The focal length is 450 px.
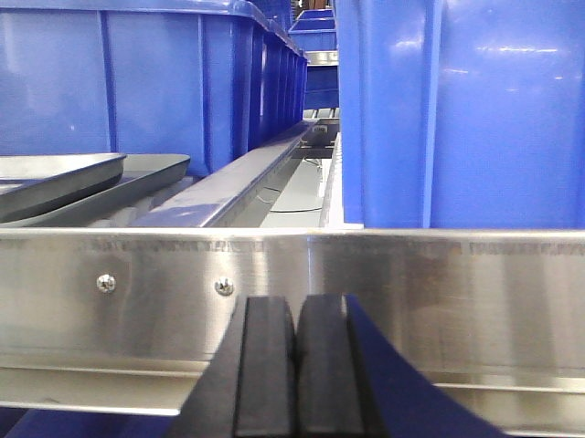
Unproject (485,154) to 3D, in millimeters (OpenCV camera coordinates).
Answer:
(94, -23, 219)

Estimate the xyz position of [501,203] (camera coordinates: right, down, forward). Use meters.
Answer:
(0.103, 0.000, 0.224)

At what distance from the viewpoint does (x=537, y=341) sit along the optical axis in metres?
0.20

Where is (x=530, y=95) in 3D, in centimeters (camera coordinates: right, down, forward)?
(11.0, -4.9, 20.9)

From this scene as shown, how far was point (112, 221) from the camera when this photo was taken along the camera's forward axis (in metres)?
0.31

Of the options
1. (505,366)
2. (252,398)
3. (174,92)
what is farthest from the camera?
(174,92)

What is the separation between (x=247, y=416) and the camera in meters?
0.07

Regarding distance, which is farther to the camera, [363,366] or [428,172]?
[428,172]

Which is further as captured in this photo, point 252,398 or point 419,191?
point 419,191

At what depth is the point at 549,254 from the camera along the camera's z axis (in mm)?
197

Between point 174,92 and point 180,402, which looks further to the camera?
point 174,92

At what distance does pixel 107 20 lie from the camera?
1.409 ft

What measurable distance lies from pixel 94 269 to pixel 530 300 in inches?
7.77

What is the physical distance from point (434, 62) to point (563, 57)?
57 mm

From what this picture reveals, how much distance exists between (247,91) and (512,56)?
306 mm

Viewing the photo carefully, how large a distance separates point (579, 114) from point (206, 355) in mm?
205

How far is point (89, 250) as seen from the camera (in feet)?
0.69

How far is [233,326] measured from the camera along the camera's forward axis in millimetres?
99

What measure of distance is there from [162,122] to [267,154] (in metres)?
0.11

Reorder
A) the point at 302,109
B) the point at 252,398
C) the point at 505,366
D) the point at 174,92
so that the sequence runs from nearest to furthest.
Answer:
the point at 252,398
the point at 505,366
the point at 174,92
the point at 302,109

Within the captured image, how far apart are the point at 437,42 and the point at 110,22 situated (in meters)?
0.34

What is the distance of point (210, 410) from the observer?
0.240 ft

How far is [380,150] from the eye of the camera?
219 millimetres
